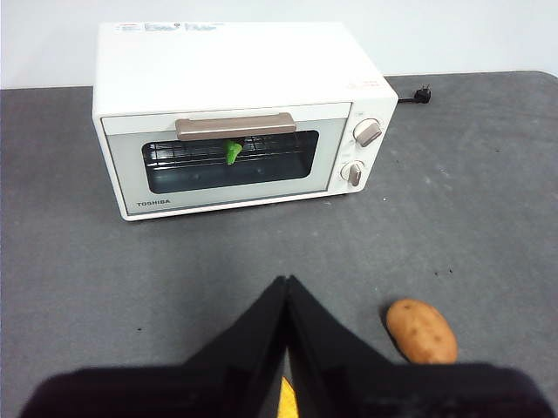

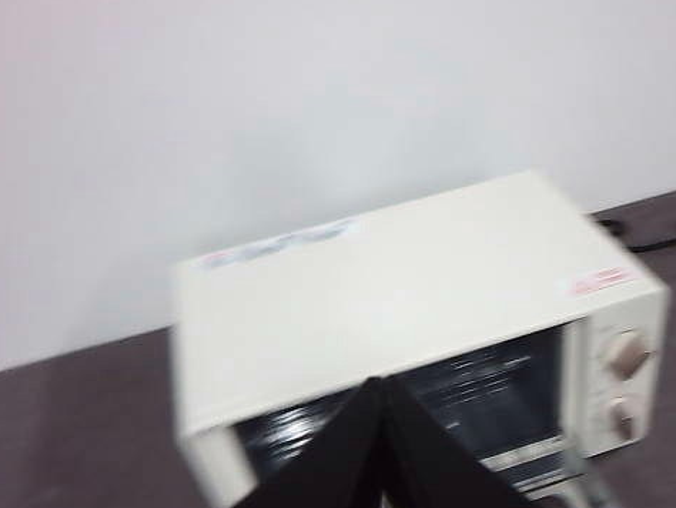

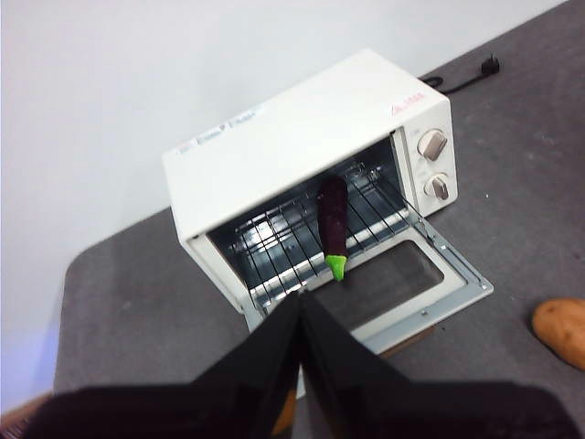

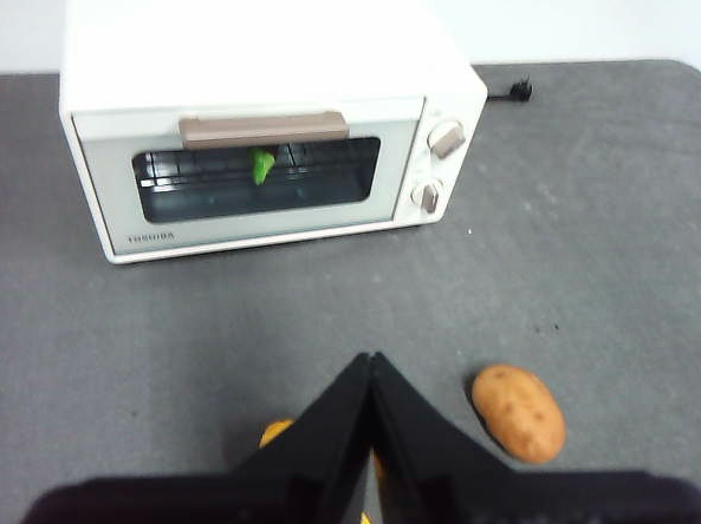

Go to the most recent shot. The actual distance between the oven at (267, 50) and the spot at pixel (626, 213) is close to 0.537 metres.
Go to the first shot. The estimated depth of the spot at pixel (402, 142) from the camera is 0.782 metres.
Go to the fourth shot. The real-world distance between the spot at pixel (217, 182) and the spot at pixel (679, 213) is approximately 0.639 metres.
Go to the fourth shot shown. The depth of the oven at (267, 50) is 0.483 metres.
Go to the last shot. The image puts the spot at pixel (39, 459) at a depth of 0.438 metres.
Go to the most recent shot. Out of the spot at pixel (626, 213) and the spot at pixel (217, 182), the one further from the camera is the spot at pixel (626, 213).
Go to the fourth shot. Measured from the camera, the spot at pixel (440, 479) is 0.060 metres away.
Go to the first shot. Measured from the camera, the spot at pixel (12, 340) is 0.449 metres away.
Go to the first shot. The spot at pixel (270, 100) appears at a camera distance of 0.458 metres.
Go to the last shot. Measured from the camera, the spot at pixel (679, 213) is 0.752 metres away.
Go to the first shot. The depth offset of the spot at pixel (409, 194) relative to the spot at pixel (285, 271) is 0.132 metres.
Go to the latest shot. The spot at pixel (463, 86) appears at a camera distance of 0.490 metres.
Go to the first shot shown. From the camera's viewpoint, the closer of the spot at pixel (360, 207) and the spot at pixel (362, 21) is the spot at pixel (360, 207).
